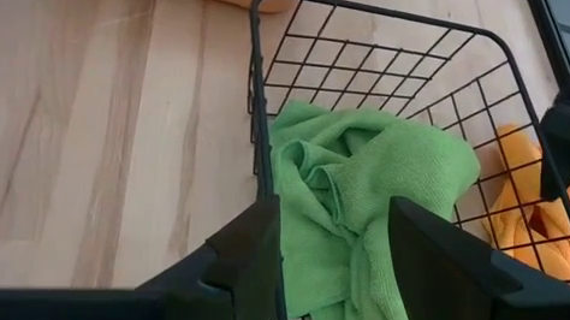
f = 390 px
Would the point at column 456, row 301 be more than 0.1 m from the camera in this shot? No
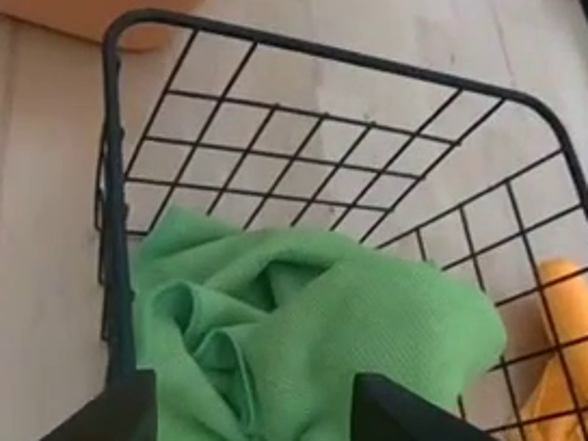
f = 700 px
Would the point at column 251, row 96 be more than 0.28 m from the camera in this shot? Yes
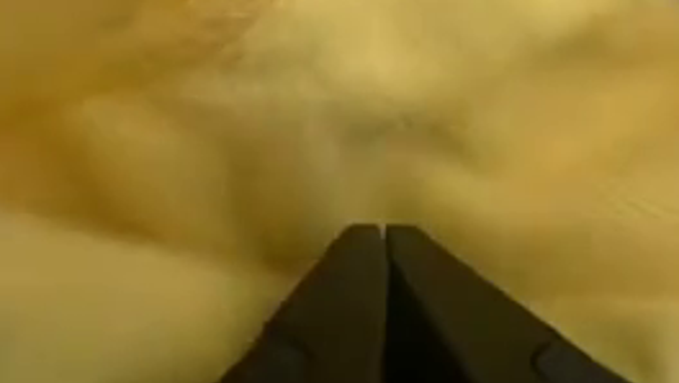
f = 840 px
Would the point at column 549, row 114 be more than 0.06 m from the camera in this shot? Yes
